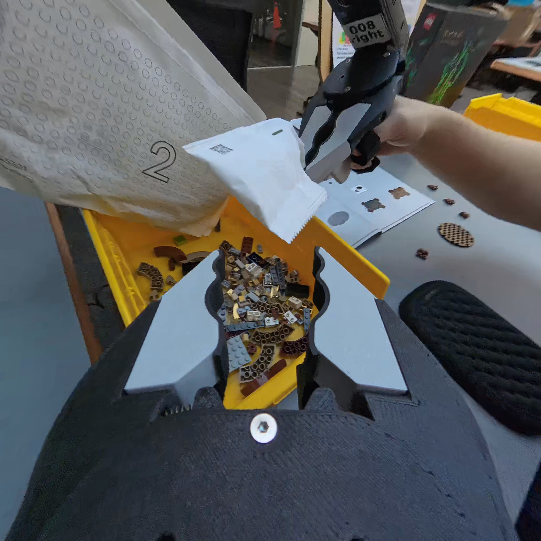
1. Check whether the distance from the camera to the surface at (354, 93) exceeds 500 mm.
no
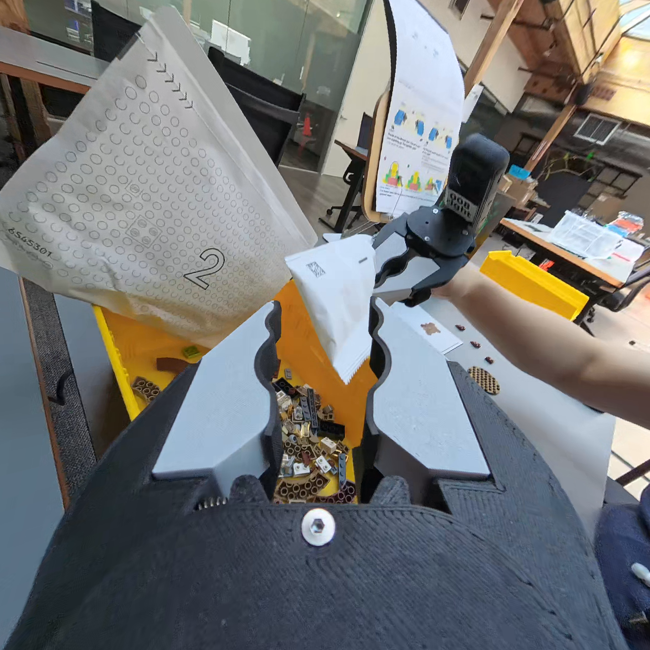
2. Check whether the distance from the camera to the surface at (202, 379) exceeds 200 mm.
no
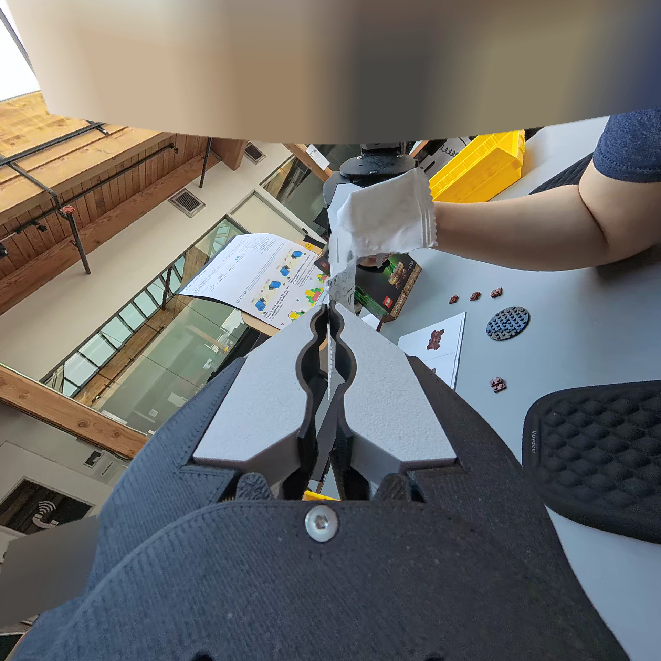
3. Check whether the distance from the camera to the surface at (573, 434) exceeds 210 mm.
yes
